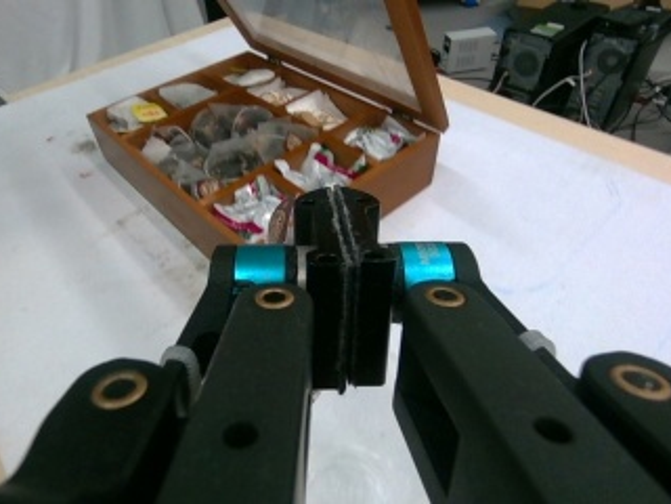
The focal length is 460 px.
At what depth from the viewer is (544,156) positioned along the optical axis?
440 millimetres

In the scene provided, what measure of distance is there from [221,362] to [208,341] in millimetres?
18

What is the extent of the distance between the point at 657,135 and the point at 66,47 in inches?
83.46

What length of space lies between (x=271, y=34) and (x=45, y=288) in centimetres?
30.6

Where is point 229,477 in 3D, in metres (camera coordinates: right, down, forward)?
(-0.011, 0.023, 0.046)

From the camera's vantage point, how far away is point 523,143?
0.455m

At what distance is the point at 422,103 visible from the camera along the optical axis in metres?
0.358

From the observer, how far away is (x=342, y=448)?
0.251 metres

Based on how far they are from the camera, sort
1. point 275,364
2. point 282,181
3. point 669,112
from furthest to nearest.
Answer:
1. point 669,112
2. point 282,181
3. point 275,364

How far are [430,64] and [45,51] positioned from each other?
5.635ft

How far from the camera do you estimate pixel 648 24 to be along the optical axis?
151.5 cm

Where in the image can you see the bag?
(279, 223)

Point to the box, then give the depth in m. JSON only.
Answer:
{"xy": [156, 190], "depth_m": 0.359}

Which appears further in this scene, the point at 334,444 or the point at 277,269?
the point at 334,444

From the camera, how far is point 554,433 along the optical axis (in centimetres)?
5.6

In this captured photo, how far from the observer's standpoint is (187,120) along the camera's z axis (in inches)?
16.17

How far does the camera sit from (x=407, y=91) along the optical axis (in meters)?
0.355

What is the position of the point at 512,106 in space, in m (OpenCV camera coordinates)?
(0.202, -0.168, 0.542)

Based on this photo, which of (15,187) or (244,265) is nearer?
(244,265)
